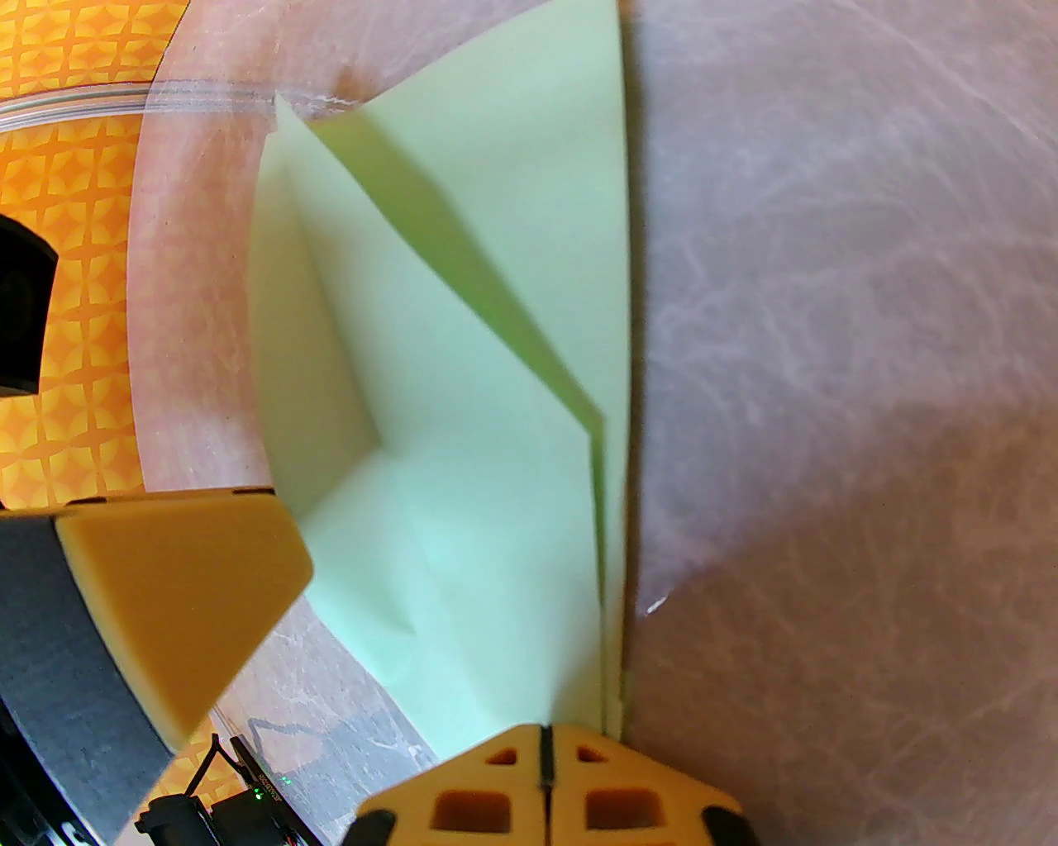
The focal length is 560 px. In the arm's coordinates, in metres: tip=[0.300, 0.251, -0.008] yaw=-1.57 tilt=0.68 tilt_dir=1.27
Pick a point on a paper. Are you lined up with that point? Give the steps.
Paper: at (480, 496)
Spot straight below the gripper: (553, 731)
Gap right in the image: about -0.012 m
Gap up in the image: about 0.043 m
Image right, in the arm's axes = (cos(yaw), sin(yaw)) = (cos(-1.57), sin(-1.57)) = (0.001, -1.000)
Image up, in the arm's axes = (-sin(yaw), cos(yaw)) = (1.000, 0.001)
Move = gap right * image right + gap up * image up = -0.012 * (0.001, -1.000) + 0.043 * (1.000, 0.001) = (0.043, 0.012) m
New position = tip + move = (0.300, 0.251) + (0.043, 0.012) = (0.343, 0.263) m
Distance to move = sqrt(0.043^2 + 0.012^2) = 0.045 m
Lined up (within 0.02 m)? 0.045 >= 0.02, so no
